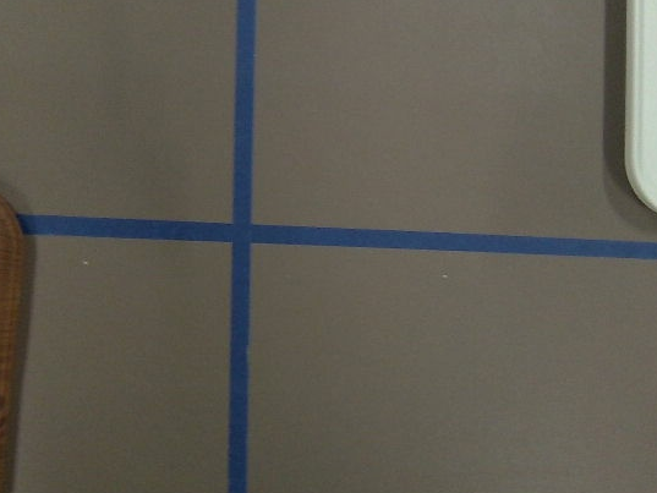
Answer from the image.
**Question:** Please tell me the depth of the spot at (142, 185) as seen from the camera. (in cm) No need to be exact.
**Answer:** From where the picture was taken, the spot at (142, 185) is about 29 cm away.

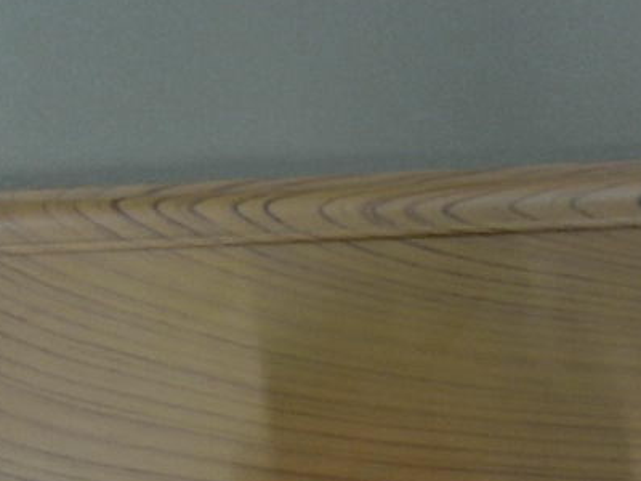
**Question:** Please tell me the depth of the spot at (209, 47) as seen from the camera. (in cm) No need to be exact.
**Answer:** From where the picture was taken, the spot at (209, 47) is about 18 cm away.

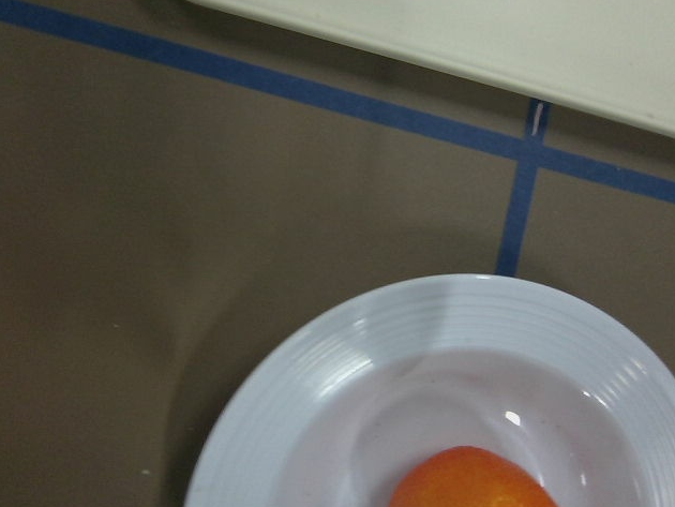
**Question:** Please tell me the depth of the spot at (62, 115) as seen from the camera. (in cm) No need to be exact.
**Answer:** From where the picture was taken, the spot at (62, 115) is about 20 cm away.

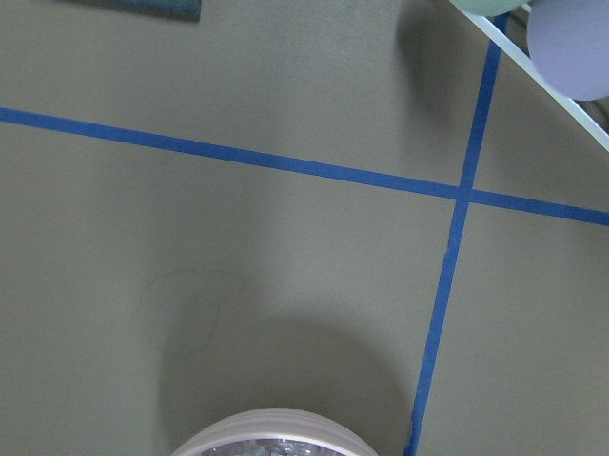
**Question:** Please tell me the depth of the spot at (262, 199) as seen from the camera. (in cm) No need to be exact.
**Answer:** From where the picture was taken, the spot at (262, 199) is about 33 cm away.

